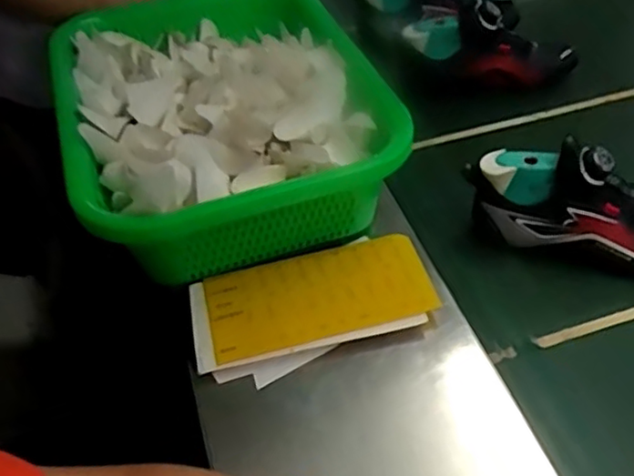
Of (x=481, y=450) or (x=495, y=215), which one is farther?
(x=495, y=215)

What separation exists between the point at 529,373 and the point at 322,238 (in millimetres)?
224

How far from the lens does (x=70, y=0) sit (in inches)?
31.98

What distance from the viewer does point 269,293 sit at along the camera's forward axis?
56.9cm

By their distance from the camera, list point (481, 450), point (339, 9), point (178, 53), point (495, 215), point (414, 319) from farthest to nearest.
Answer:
1. point (339, 9)
2. point (178, 53)
3. point (495, 215)
4. point (414, 319)
5. point (481, 450)

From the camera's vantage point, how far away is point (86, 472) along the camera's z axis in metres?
0.384

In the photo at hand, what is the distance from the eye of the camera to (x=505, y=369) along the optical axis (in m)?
0.548

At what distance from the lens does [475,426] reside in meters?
0.497

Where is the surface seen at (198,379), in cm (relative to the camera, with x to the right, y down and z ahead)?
(-9.5, 11.4, 52.2)

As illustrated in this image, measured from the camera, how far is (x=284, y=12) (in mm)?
780

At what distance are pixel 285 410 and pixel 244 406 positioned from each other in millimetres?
33

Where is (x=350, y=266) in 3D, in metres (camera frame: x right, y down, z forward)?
(0.030, 0.026, 0.580)

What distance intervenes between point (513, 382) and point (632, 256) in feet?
0.596

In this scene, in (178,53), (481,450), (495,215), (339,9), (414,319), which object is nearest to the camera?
(481,450)

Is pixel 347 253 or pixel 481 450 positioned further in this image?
pixel 347 253

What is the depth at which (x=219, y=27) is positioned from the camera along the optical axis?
2.646 feet

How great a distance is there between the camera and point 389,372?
519 millimetres

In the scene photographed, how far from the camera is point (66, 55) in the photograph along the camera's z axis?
2.235 ft

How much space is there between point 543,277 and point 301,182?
286 mm

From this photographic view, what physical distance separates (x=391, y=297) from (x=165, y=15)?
0.438 meters

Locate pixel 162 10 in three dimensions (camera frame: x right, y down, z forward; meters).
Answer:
(-0.172, -0.255, 0.755)

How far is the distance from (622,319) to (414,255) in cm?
19.9

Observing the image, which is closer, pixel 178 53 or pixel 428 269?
pixel 428 269
